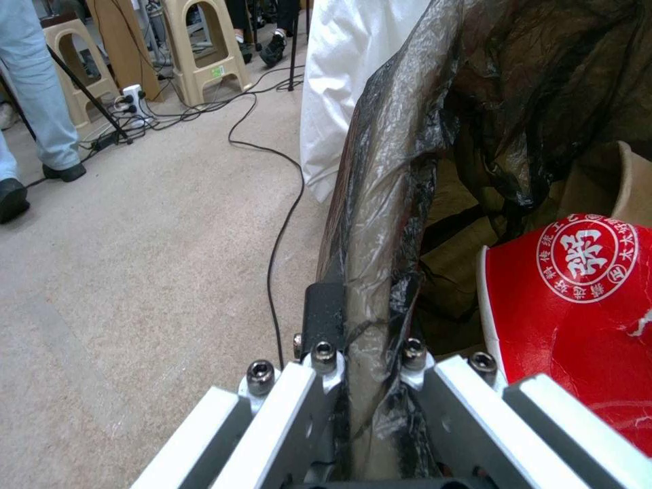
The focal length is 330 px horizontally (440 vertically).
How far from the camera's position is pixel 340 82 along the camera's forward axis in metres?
0.533

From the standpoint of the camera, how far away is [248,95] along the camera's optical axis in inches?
63.44

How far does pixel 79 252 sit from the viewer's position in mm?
940

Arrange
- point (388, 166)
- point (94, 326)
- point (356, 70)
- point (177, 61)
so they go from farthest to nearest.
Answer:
point (177, 61) > point (94, 326) > point (356, 70) > point (388, 166)

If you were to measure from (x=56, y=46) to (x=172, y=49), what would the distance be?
0.763 m

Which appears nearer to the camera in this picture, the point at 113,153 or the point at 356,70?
the point at 356,70

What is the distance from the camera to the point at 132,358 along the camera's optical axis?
0.639 meters

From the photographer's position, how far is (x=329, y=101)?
538mm

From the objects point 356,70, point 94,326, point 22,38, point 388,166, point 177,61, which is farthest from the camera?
point 177,61

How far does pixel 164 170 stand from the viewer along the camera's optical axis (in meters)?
1.210

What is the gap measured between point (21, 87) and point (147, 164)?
1.691 ft

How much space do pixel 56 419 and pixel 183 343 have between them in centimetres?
22.6

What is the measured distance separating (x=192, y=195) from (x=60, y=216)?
19.71 inches

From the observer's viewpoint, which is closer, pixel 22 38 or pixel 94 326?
pixel 94 326

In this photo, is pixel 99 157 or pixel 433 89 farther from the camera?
pixel 99 157

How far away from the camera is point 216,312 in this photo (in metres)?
0.674

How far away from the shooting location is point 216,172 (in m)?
1.109

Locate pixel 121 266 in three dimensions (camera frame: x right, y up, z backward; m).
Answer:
(-0.524, -0.041, -0.853)

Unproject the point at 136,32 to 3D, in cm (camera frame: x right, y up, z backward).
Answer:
(-103.2, 88.0, -180.9)

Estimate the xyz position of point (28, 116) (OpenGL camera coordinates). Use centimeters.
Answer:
(-115.8, 37.9, -128.9)

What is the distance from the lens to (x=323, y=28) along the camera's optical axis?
529mm

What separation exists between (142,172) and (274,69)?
909 millimetres

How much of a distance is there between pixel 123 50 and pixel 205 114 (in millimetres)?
757
